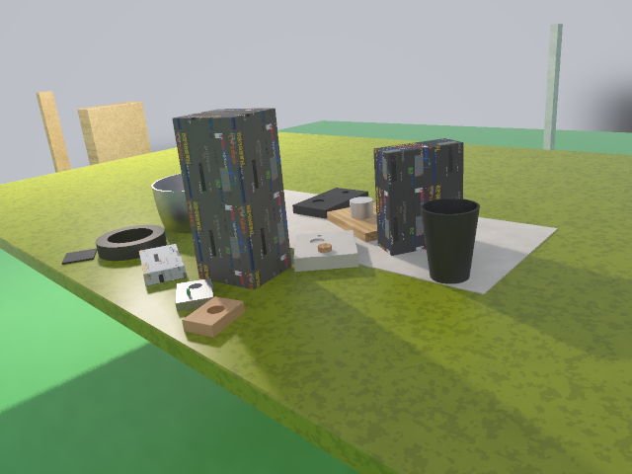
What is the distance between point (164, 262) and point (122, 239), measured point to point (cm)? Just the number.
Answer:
19.7
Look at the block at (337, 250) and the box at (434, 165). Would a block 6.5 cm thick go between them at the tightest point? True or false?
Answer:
False.
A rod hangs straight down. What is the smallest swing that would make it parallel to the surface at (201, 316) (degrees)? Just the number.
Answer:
88
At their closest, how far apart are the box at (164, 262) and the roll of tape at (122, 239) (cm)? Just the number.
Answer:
2.0
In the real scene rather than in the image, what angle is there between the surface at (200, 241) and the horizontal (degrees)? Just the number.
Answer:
90
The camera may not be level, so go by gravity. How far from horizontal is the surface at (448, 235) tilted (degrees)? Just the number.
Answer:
83
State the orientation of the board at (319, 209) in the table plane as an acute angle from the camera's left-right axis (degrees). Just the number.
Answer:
51
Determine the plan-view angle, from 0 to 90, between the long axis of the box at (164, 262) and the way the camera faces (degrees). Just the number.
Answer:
19
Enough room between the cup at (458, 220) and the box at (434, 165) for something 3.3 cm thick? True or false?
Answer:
True.
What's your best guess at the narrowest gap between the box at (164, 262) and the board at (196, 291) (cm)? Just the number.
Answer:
4.4
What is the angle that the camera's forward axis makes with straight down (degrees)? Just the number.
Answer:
71
